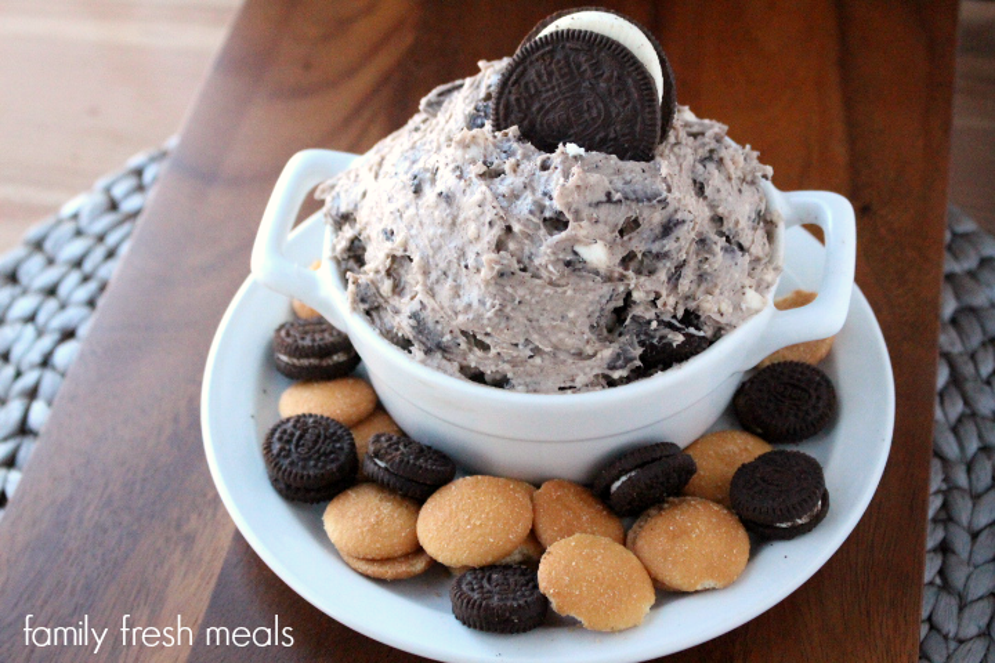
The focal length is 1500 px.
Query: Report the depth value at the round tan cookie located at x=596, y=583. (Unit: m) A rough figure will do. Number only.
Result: 0.41
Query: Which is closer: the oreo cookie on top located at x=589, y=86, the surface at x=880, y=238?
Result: oreo cookie on top located at x=589, y=86
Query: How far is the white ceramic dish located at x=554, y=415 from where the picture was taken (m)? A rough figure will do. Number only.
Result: 0.42
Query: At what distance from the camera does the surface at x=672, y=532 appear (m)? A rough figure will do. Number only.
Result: 0.42
